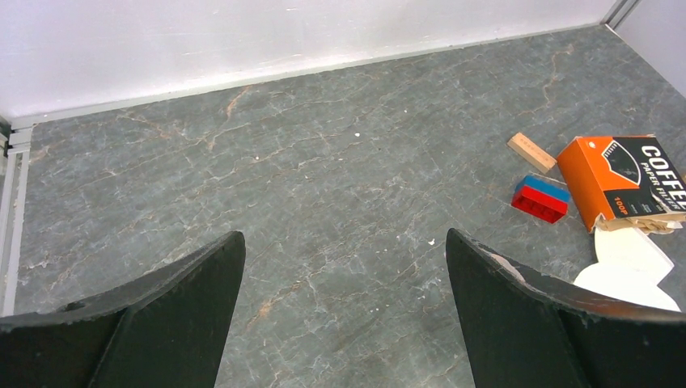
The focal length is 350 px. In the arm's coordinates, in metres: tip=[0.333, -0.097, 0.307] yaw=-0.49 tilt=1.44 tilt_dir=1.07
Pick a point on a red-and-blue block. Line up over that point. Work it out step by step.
Red-and-blue block: at (541, 200)
Going straight down, the gripper lands at: (331, 346)
Offset right in the picture ≈ 0.286 m
Offset up in the picture ≈ 0.183 m
Picture right, in the arm's axes = (cos(yaw), sin(yaw)) = (cos(-0.49), sin(-0.49)) = (0.882, -0.471)
Picture up, in the arm's axes = (-sin(yaw), cos(yaw)) = (0.471, 0.882)
Move = offset right · picture right + offset up · picture up = 0.286 · (0.882, -0.471) + 0.183 · (0.471, 0.882) = (0.338, 0.027) m
Target = tip + move = (0.333, -0.097) + (0.338, 0.027) = (0.671, -0.070) m
Length of the move = √(0.338² + 0.027²) = 0.339 m
Lined up to begin with (within 0.02 m)? 0.339 ≥ 0.02, so no
